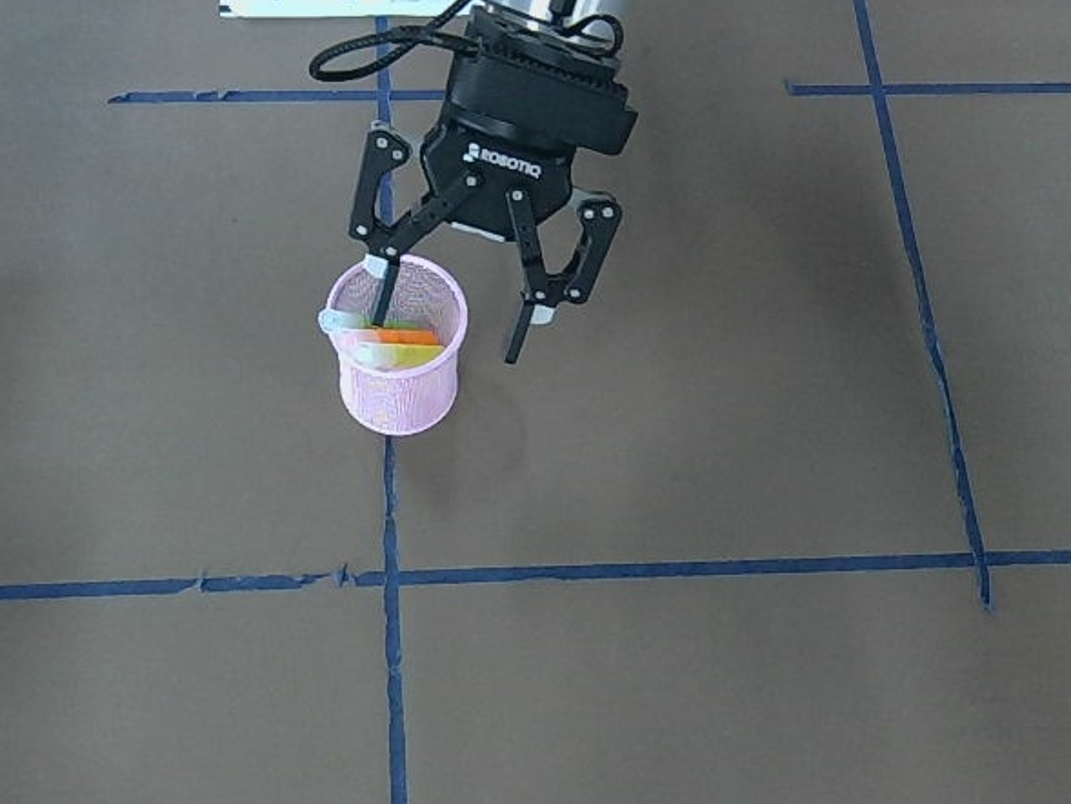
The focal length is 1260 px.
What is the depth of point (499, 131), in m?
0.628
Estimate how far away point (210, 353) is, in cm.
89.2
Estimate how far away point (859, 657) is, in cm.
82.5
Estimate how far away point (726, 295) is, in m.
0.934
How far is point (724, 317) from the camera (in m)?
0.926
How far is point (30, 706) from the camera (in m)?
0.789
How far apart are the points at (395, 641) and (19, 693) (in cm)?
23.9
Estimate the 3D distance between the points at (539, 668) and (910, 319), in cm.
38.7
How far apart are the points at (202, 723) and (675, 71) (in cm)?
62.2
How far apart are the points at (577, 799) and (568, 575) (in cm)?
14.5
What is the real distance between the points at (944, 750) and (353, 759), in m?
0.378
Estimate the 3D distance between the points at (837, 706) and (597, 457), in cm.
22.8
